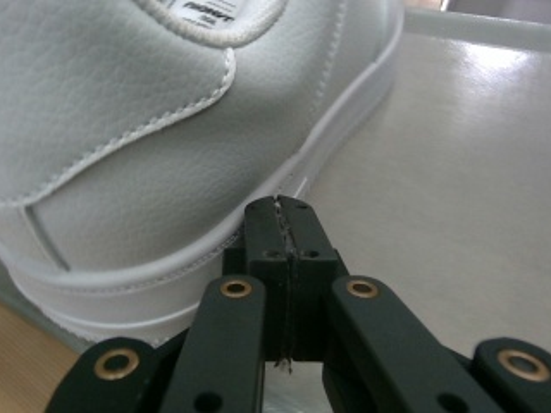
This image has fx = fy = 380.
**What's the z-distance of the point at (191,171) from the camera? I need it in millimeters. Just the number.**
106

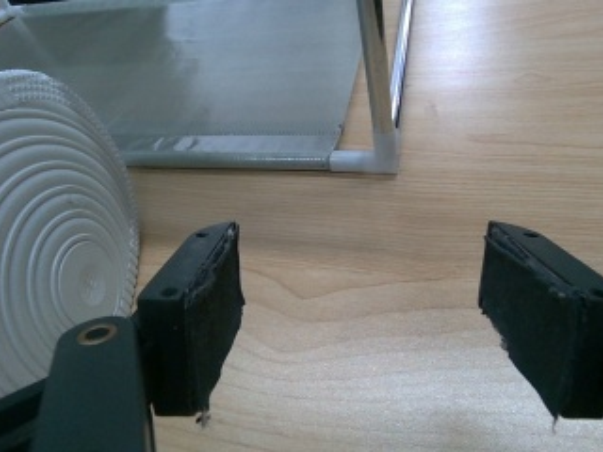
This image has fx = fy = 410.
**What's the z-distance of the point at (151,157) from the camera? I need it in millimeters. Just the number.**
258

